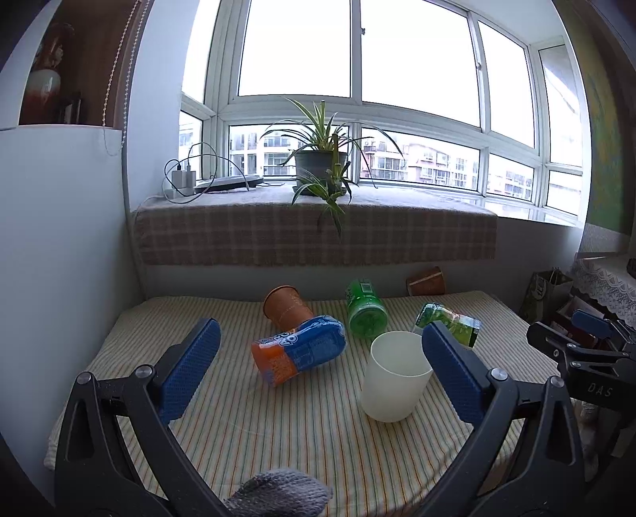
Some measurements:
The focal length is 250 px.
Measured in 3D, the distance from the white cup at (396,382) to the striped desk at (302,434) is 12.1 cm.
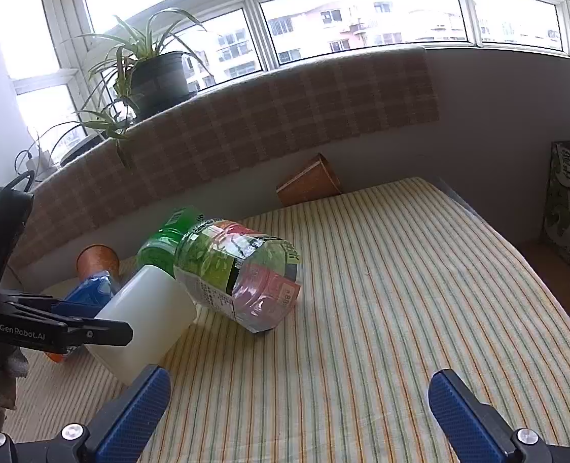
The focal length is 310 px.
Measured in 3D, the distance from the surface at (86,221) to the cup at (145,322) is 38.0 cm.
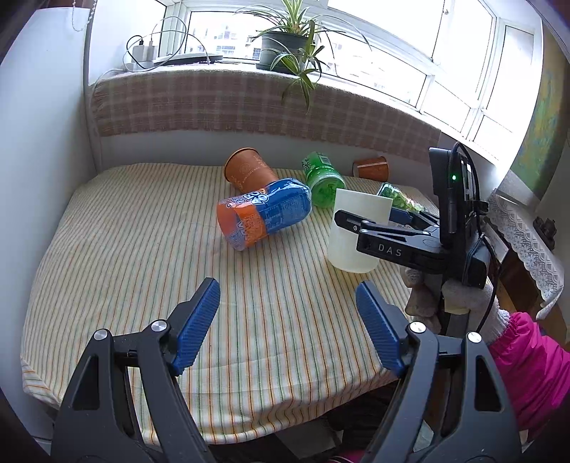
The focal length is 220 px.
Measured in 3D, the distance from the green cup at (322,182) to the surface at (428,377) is 32.6 cm.
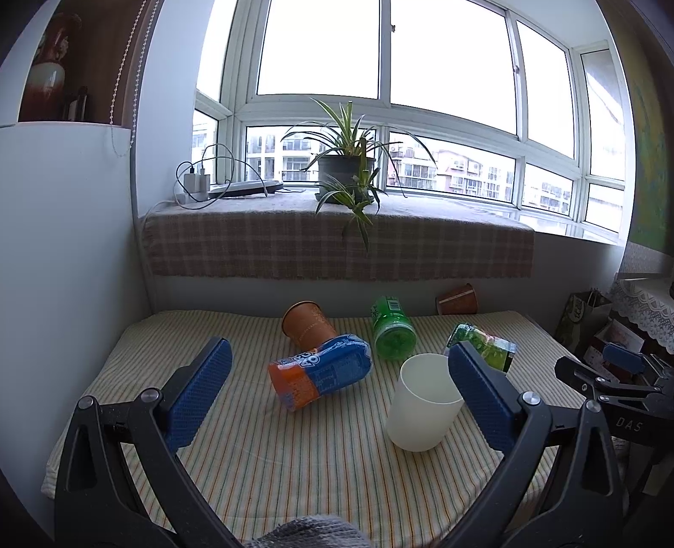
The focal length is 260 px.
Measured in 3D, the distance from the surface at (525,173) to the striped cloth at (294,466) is 179.0 cm.
